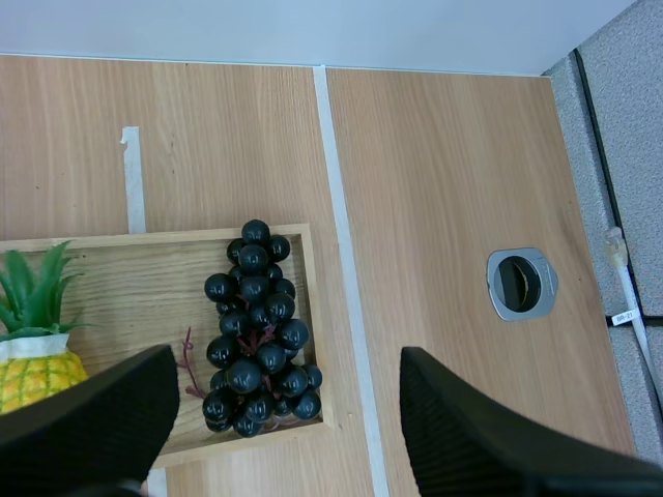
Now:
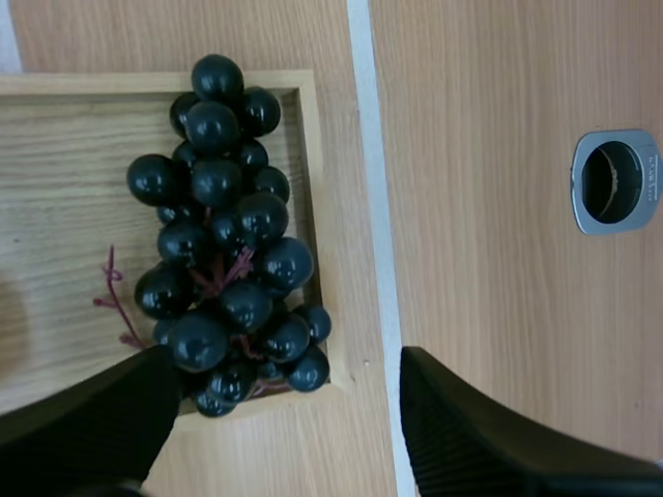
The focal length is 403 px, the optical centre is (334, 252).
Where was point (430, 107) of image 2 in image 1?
[384, 239]
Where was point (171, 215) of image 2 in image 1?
[225, 308]
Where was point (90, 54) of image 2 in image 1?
[182, 218]
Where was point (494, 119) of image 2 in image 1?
[428, 245]
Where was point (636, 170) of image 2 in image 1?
[535, 274]
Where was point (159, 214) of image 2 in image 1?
[217, 308]
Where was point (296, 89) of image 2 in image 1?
[299, 234]
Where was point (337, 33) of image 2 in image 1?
[323, 200]
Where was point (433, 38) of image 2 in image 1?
[383, 199]
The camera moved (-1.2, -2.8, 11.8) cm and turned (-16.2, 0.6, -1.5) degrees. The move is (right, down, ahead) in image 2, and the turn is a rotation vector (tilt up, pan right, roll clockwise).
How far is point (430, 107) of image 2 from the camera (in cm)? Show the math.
Match in image 1: (384, 239)
Lens distortion: small
Without the rotation = (384, 239) rotated by (16.2, -0.6, 1.5) degrees = (384, 122)
Disparity in x = 384 − 430 = -46 px
Pixels from centre = 384 − 334 = 50 px
Depth = (focal length × move right − pixels from centre × move ahead) / disparity = (403 × (-1.2) − 50 × 11.8) / (-46) = (-483.6 − 590) / (-46) = -1073.6 / (-46) = 23.3 cm
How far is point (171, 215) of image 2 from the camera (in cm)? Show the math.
Match in image 1: (225, 308)
Lens distortion: small
Without the rotation = (225, 308) rotated by (16.2, -0.6, 1.5) degrees = (220, 190)
Disparity in x = 220 − 171 = 49 px
Pixels from centre = 220 − 334 = -114 px
Depth = (focal length × move right − pixels from centre × move ahead) / disparity = (403 × (-1.2) − (-114) × 11.8) / 49 = (-483.6 − (-1345.2)) / 49 = 861.6 / 49 = 17.6 cm
